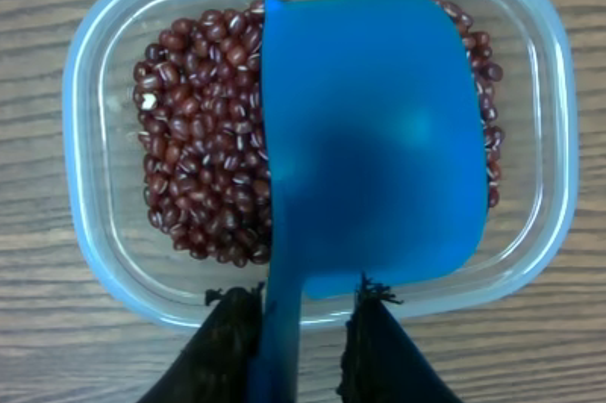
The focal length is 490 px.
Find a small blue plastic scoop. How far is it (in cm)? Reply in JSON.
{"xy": [371, 117], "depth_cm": 10.6}
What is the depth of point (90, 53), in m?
0.144
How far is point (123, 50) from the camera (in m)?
0.156
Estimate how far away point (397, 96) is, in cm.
10.8
